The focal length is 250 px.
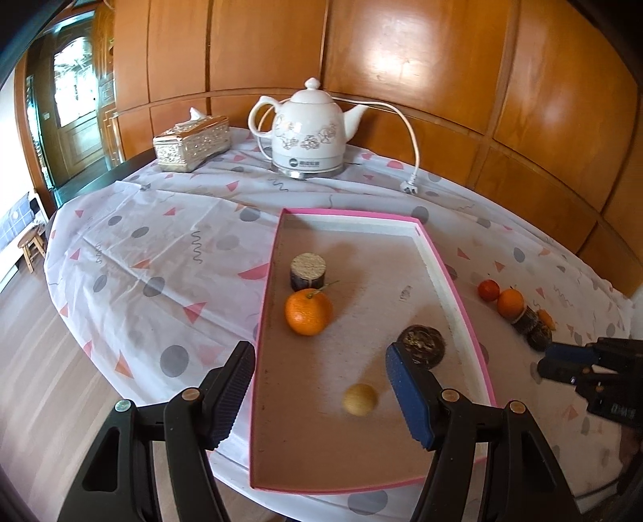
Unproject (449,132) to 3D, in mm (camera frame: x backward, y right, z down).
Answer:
(-401, 275, -313)

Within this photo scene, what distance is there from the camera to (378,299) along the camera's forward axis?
25.1cm

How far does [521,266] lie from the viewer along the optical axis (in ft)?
1.12

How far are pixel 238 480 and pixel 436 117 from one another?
0.64m

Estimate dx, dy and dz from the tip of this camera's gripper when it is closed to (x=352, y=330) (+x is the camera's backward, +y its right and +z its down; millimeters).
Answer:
(-92, 30, 11)

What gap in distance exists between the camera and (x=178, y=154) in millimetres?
424

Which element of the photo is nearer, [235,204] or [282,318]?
[282,318]

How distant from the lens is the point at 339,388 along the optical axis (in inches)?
7.22

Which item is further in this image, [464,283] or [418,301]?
[464,283]

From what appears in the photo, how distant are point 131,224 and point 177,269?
0.602 ft

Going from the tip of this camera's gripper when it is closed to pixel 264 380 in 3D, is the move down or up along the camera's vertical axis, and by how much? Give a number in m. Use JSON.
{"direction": "down", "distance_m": 0.045}

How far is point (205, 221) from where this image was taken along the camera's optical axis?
12.91 inches

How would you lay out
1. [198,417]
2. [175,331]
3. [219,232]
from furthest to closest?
[219,232]
[175,331]
[198,417]

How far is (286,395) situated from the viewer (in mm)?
176

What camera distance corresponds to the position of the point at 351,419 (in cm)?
16.6

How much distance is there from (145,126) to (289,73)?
74.2cm

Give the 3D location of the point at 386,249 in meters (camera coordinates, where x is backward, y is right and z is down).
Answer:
(-0.306, 0.085, -0.038)

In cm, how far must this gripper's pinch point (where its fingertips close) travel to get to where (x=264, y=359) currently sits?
8.5

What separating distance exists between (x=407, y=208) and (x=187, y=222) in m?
0.34

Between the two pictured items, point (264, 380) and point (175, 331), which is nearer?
point (264, 380)

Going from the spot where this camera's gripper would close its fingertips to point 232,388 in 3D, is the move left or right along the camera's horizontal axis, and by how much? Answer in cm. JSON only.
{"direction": "left", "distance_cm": 3.3}

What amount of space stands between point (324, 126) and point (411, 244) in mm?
259

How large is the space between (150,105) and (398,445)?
119.7 cm

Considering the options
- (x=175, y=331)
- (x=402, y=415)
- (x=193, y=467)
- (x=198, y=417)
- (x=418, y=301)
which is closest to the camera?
(x=193, y=467)

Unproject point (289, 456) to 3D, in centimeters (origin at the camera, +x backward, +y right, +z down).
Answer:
(-14.2, -2.2, 12.6)

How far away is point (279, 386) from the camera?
18.0cm

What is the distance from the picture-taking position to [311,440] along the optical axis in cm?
15.3
